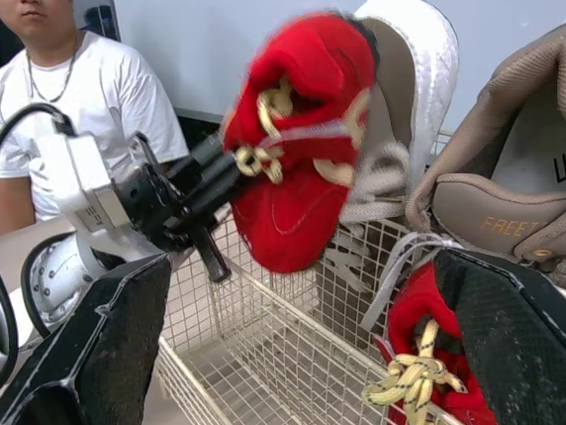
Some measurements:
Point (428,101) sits 23.7 centimeters from the camera.
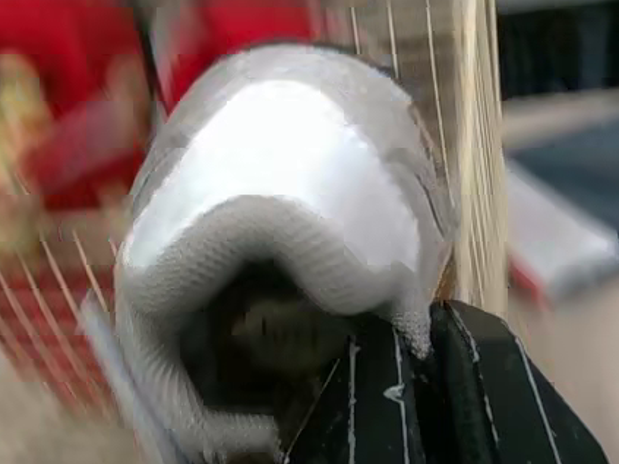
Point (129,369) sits 8.4 centimeters from the camera.
